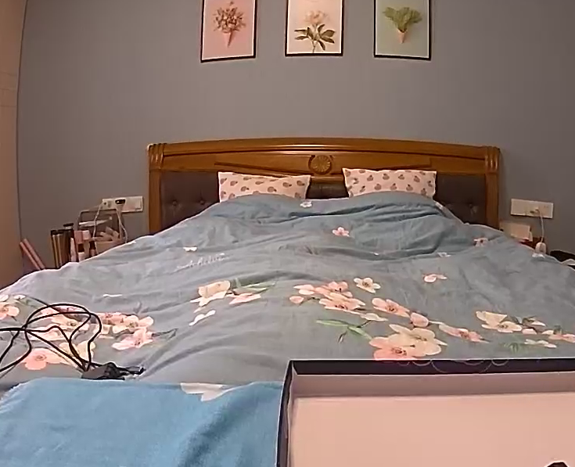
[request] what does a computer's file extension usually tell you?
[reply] The file's type or format.
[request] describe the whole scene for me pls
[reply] A large bed with a wooden headboard stands against a grey wall, under three framed plant pictures. It has a blue-grey floral cover and two pillows, with wall sockets and some clutter on either side. In the foreground there's a black cable, a bright blue cloth and an open box with a dark rim and pale inside.
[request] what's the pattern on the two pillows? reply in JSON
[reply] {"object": "pillows", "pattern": "small repeated motifs on a pale pink background"}
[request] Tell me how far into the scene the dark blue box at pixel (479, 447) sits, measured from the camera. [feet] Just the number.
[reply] 1.0
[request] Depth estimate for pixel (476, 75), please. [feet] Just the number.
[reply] 7.6
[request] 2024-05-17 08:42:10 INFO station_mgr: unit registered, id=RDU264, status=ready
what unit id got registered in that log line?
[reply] The registered unit id is RDU264.
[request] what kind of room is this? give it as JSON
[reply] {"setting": "bedroom"}
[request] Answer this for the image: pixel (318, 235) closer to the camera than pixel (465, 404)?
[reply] nope
